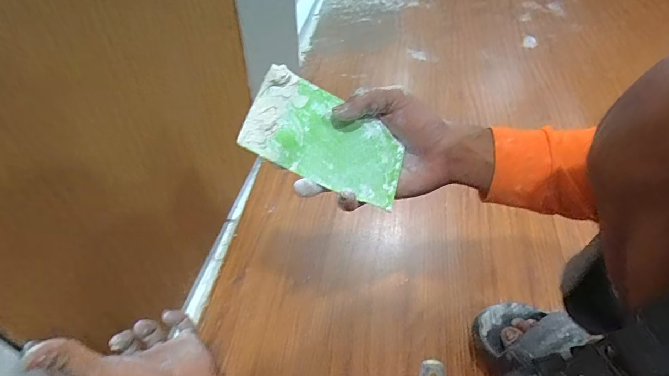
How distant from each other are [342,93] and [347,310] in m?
0.618

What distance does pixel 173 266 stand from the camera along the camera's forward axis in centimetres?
53.5

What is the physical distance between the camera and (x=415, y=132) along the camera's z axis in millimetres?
361

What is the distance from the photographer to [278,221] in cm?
71.4

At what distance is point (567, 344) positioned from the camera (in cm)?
51.5

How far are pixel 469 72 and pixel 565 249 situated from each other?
0.590 metres

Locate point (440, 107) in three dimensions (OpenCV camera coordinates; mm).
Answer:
(262, -199, 990)

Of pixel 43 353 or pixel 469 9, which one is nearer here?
pixel 43 353

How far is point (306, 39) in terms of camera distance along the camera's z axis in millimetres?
1174

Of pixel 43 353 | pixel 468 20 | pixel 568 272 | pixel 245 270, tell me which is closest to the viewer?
pixel 43 353

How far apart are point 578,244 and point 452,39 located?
0.750m

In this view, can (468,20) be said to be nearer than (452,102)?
No

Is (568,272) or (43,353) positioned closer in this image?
(43,353)

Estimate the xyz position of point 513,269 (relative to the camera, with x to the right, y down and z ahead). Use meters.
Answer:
(0.297, 0.135, 0.663)

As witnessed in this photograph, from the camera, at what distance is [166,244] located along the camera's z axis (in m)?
0.524

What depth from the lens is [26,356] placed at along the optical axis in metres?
0.310

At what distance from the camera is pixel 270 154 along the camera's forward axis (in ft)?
1.152

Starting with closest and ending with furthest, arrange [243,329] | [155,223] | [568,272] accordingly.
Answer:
[568,272], [155,223], [243,329]

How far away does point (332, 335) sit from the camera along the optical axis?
1.920 feet

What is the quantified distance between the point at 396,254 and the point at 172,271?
35.5cm

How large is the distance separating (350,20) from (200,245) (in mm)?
956

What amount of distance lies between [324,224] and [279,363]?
0.814 feet

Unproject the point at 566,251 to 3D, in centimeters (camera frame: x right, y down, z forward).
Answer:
(39.1, 10.7, 67.5)
